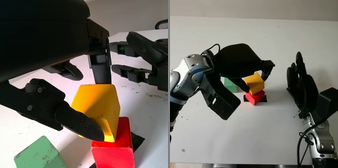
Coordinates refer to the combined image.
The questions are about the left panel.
**Question:** how far away is the spot at 4,151 from the camera in this shot
Answer in cm.
**Answer:** 23.0

**Question:** how far away is the spot at 69,146 from the camera in this shot
Answer in cm.
**Answer:** 21.2

**Question:** how far away is the spot at 77,138 from the camera in this shot
Answer in cm.
**Answer:** 22.1

